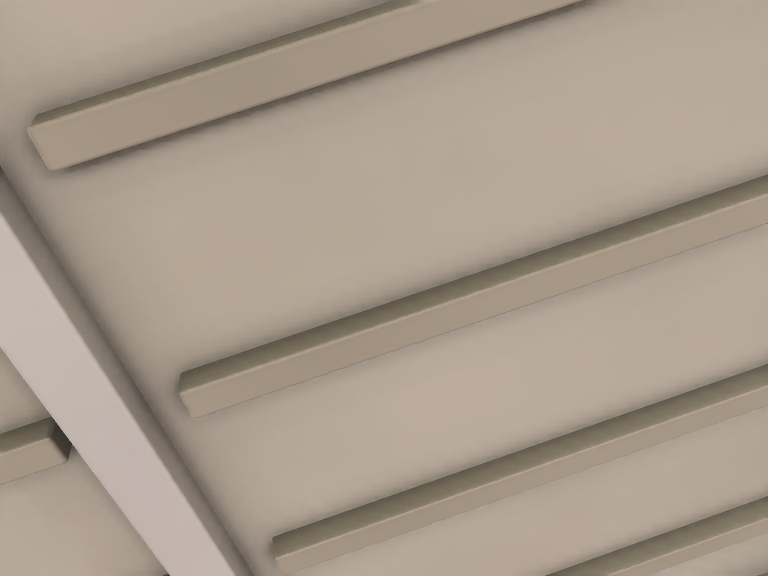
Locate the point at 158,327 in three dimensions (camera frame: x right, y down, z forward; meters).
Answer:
(-0.101, 0.018, 0.309)

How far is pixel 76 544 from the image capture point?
367mm

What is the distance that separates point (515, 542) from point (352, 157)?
0.290 meters

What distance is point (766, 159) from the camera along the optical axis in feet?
1.086

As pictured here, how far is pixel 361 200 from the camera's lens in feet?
0.975

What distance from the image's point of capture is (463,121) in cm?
28.8

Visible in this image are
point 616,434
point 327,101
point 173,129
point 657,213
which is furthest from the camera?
point 616,434

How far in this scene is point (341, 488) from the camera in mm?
387

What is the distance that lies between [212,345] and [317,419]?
72 millimetres

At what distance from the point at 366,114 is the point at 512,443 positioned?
0.216 m

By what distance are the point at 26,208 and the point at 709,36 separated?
11.36 inches

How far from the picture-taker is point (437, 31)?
0.826 feet

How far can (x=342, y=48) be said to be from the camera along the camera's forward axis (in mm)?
248

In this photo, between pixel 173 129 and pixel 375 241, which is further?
pixel 375 241

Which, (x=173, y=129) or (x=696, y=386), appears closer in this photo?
(x=173, y=129)

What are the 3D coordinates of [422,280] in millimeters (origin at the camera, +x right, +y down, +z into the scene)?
(18, -4, 326)

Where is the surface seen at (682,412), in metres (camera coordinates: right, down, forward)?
(0.171, 0.072, 0.395)

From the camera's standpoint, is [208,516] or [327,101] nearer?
[327,101]

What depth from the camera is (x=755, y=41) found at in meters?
0.297

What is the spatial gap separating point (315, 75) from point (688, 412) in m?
0.287

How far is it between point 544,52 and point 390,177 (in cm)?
8.1

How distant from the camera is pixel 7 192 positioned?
25.7 centimetres

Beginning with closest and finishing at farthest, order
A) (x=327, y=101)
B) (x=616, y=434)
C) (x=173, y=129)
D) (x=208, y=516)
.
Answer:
(x=173, y=129)
(x=327, y=101)
(x=208, y=516)
(x=616, y=434)
